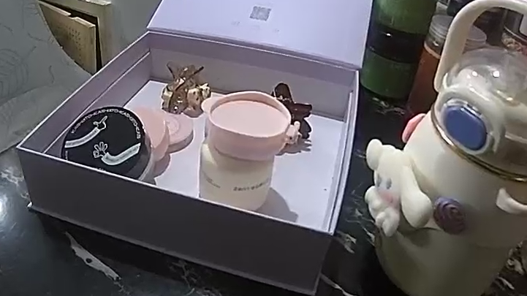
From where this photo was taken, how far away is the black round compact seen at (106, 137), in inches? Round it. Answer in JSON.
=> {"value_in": 13}
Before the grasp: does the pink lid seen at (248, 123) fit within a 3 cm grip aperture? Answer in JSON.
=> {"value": false}
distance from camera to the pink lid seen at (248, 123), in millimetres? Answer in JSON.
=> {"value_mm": 304}
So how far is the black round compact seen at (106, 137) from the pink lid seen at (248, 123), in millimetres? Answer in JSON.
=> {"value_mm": 104}
